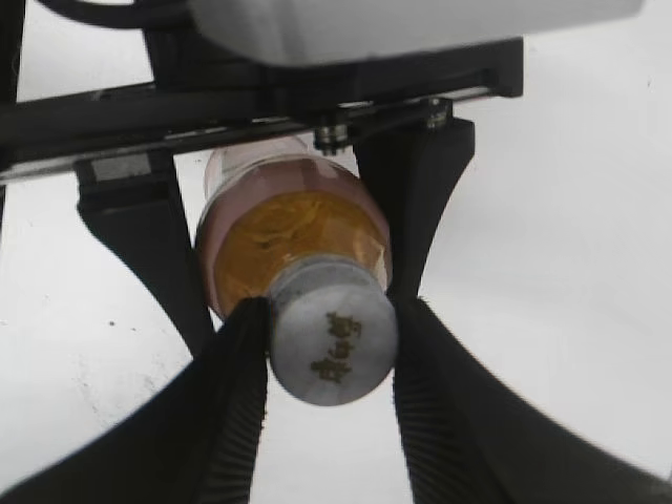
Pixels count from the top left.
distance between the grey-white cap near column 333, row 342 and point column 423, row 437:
25 mm
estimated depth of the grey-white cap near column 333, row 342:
105 mm
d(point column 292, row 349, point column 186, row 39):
68 mm
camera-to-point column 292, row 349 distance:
104 mm
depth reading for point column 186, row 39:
109 mm
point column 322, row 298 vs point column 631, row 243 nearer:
Point column 322, row 298
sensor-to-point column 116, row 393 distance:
329 mm
